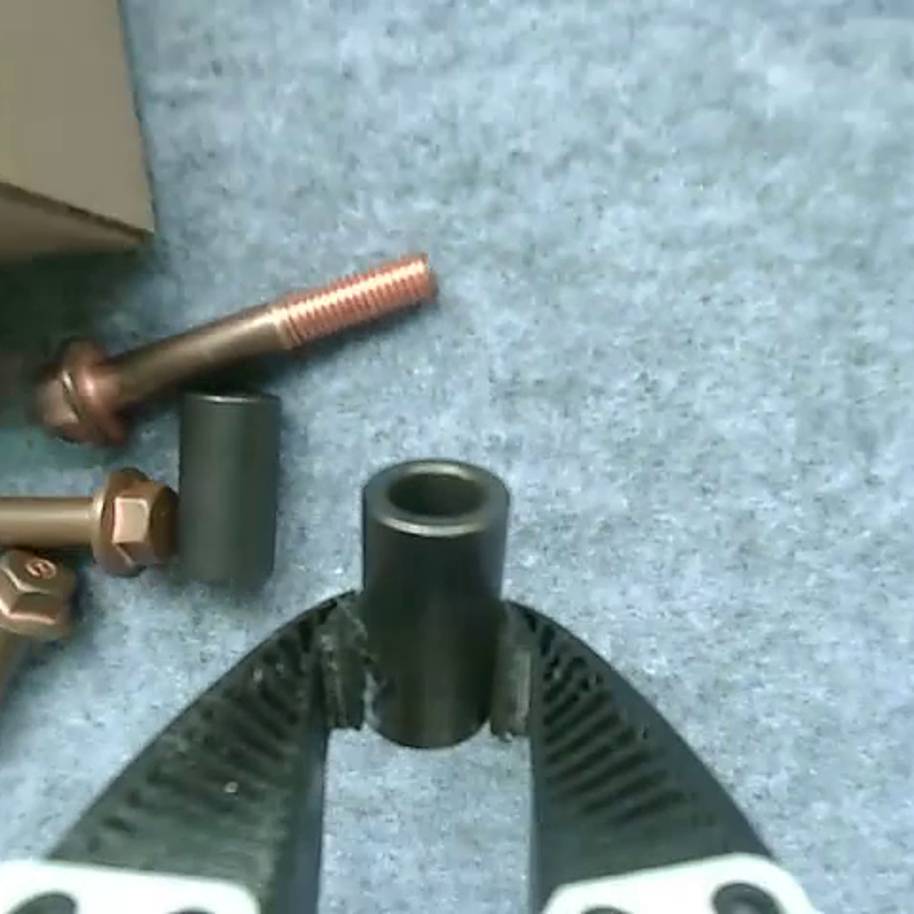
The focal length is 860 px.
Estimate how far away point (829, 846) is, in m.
0.168
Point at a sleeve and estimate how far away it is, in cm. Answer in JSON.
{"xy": [431, 572], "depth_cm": 10.6}
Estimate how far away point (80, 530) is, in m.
0.158
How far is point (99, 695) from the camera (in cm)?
17.4
